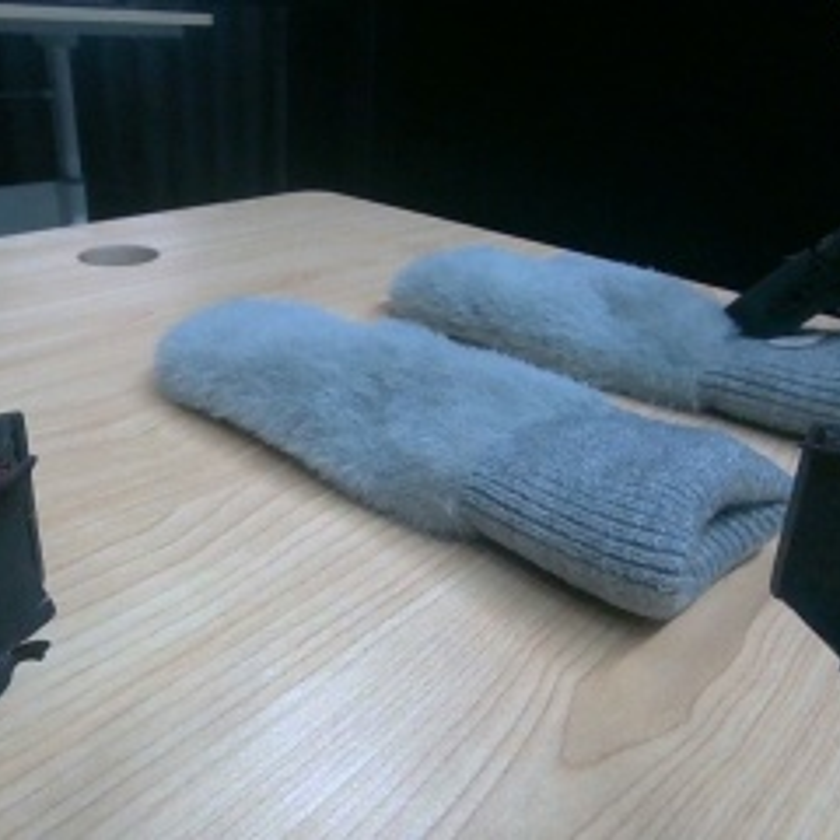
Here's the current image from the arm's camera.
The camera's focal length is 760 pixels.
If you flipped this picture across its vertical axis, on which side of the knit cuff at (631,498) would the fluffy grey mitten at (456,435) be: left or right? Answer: Right
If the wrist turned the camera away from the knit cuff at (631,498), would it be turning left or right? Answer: Left
